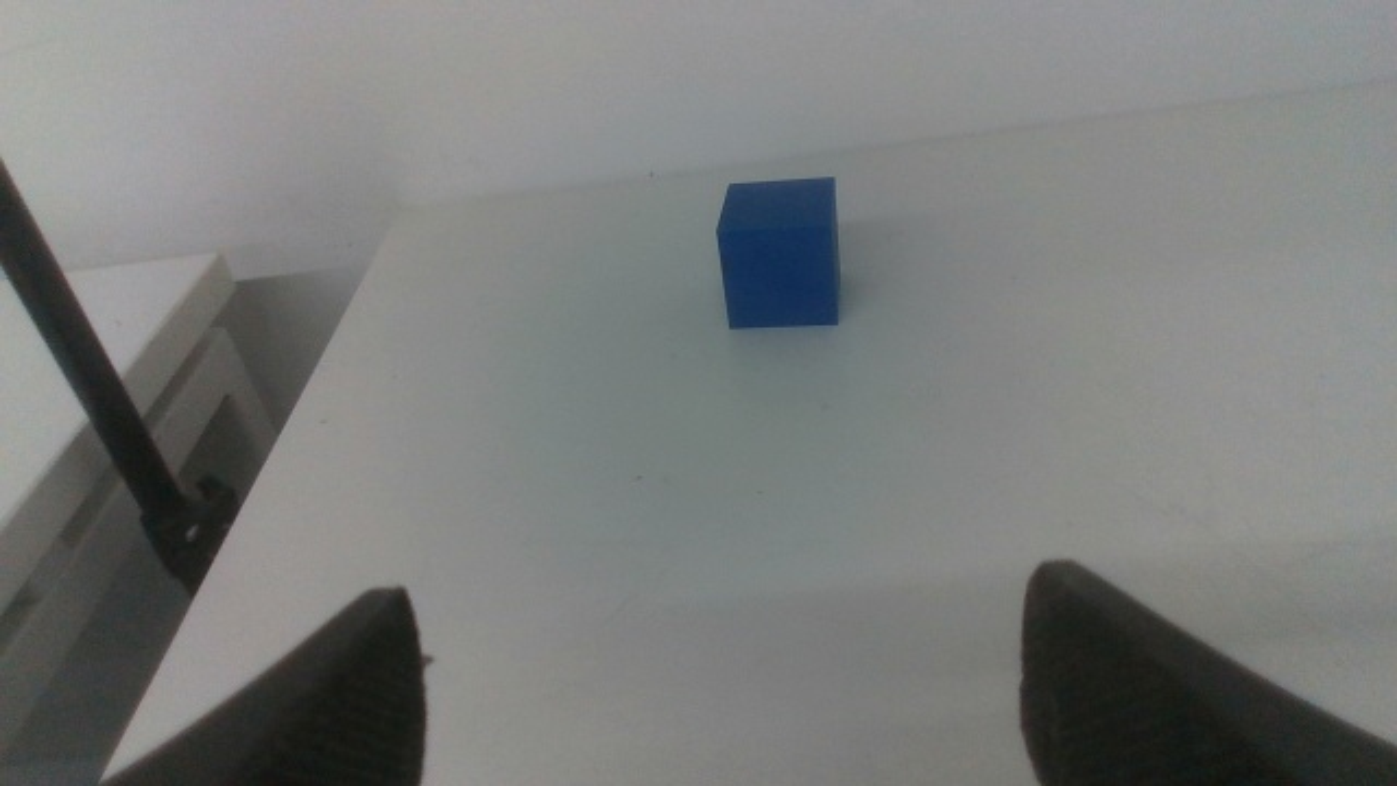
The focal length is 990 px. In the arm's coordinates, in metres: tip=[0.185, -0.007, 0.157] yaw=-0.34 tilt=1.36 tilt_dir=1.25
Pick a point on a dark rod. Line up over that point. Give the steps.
Dark rod: at (88, 361)
Going straight down, the gripper lands: below the image
Offset right in the image: about -0.265 m
Offset up in the image: about 0.269 m
Image right, in the arm's axes = (cos(yaw), sin(yaw)) = (cos(-0.34), sin(-0.34)) = (0.943, -0.333)
Image up, in the arm's axes = (-sin(yaw), cos(yaw)) = (0.333, 0.943)
Move = offset right * image right + offset up * image up = -0.265 * (0.943, -0.333) + 0.269 * (0.333, 0.943) = (-0.160, 0.342) m
Target = tip + move = (0.185, -0.007) + (-0.160, 0.342) = (0.025, 0.335) m
Distance to move = sqrt((-0.160)^2 + 0.342^2) = 0.378 m
Lined up before moving (within 0.02 m)? 0.378 >= 0.02, so no
